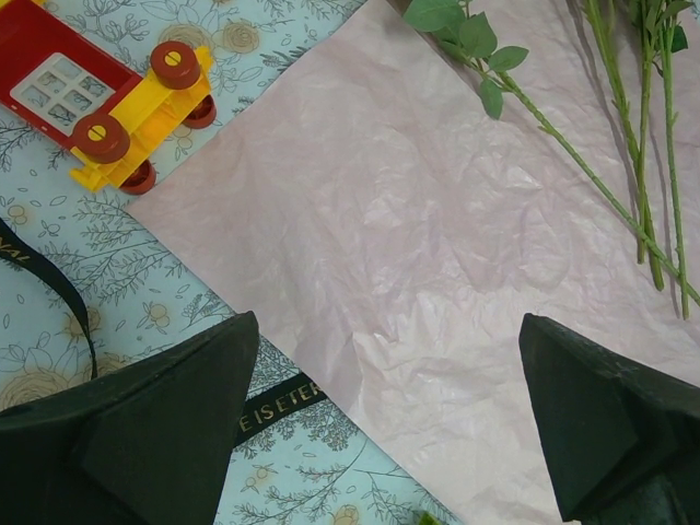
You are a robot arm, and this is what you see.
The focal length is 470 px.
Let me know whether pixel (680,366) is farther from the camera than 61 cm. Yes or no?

no

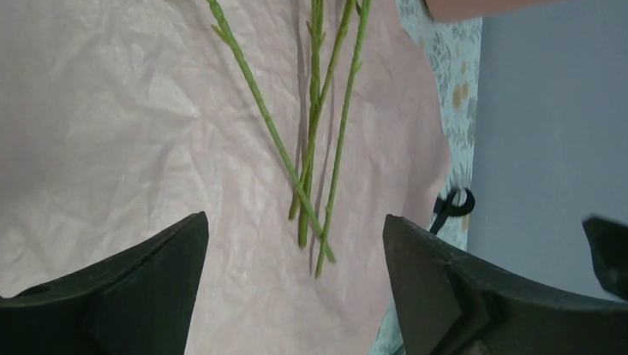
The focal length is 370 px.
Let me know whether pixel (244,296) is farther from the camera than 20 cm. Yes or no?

yes

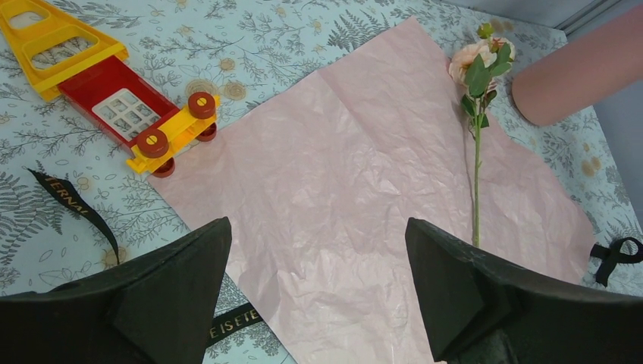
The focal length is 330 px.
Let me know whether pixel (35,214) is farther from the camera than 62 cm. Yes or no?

no

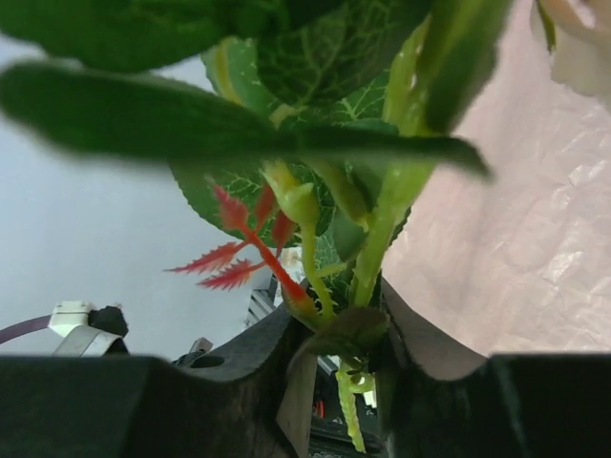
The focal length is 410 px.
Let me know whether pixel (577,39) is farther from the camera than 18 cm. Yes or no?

yes

